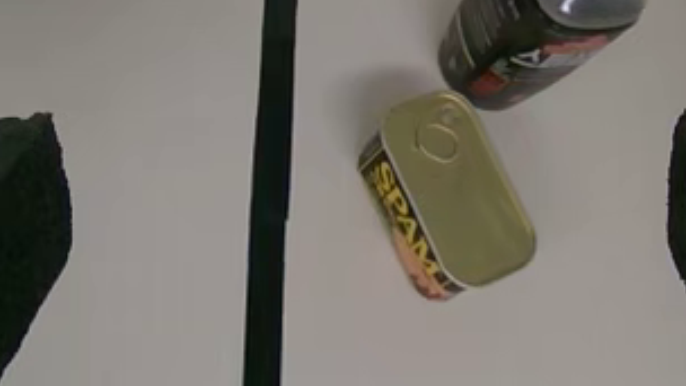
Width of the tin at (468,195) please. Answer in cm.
6.6

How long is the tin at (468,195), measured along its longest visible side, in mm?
99

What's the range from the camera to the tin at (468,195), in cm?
44.4

